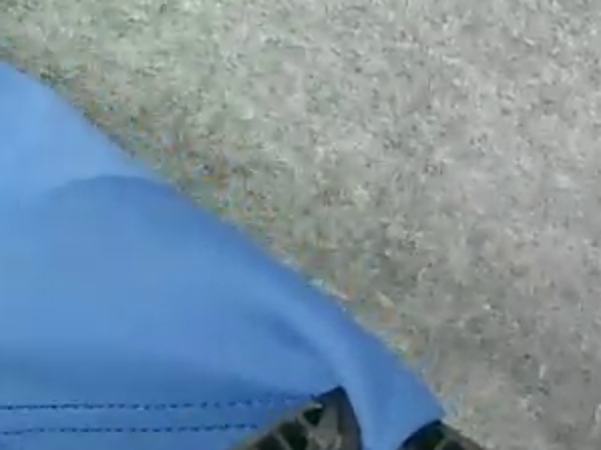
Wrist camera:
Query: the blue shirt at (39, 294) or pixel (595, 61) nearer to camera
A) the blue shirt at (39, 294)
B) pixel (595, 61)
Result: A
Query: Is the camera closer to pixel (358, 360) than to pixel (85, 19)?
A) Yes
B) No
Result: A
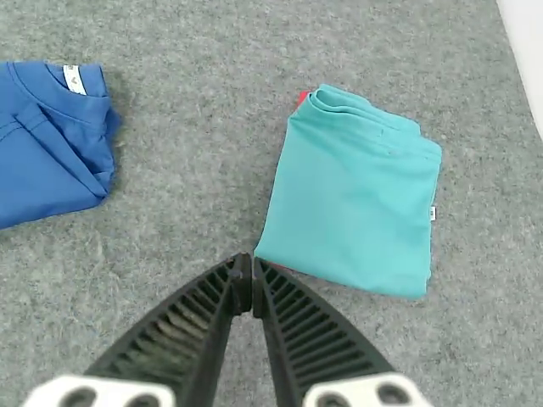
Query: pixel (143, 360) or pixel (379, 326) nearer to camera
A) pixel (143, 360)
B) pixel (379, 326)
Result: A
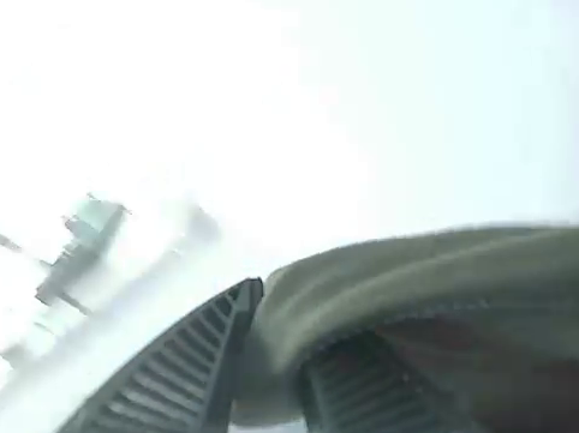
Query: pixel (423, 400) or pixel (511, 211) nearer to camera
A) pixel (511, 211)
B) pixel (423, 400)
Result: B
